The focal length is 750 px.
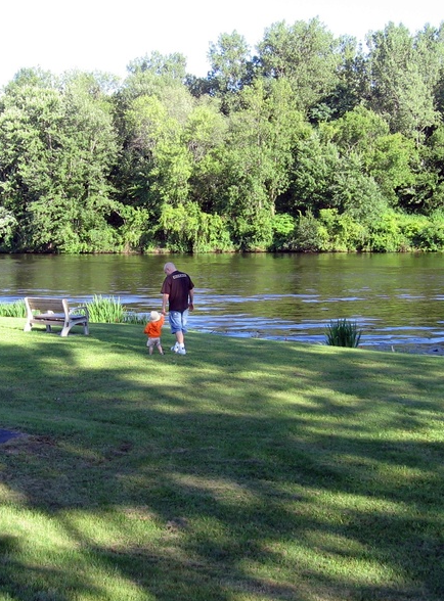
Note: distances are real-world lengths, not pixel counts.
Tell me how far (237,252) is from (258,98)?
650 inches

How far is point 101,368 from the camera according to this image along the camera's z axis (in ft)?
38.0

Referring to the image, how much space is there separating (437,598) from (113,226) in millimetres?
76029

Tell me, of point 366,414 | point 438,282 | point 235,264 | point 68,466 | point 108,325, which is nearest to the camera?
point 68,466

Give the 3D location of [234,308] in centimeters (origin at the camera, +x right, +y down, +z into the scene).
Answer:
(54, 32, 3128)

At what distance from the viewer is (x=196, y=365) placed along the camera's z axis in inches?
480

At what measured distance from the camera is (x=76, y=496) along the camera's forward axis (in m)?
6.08

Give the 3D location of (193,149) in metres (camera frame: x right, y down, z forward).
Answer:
(-2.84, -15.22, 75.25)

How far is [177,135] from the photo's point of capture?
73.2m

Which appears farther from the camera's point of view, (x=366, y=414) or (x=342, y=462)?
(x=366, y=414)

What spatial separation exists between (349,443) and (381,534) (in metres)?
2.13

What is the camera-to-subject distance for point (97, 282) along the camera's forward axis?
43.4 metres

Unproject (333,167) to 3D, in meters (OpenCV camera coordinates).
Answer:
(10.77, -12.96, 72.28)

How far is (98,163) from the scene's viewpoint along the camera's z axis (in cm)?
7364

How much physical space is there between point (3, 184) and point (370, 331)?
182 ft

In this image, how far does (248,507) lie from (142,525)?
0.87 m

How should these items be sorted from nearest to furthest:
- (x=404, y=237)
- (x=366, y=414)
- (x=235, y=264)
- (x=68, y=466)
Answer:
(x=68, y=466), (x=366, y=414), (x=235, y=264), (x=404, y=237)

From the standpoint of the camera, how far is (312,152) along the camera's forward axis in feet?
239

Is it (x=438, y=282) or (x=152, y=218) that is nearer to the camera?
(x=438, y=282)

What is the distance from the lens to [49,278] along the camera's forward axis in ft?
151

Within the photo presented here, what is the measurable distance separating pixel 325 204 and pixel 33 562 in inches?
2750

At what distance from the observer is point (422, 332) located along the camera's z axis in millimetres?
24197

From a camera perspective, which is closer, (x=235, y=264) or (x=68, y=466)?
(x=68, y=466)
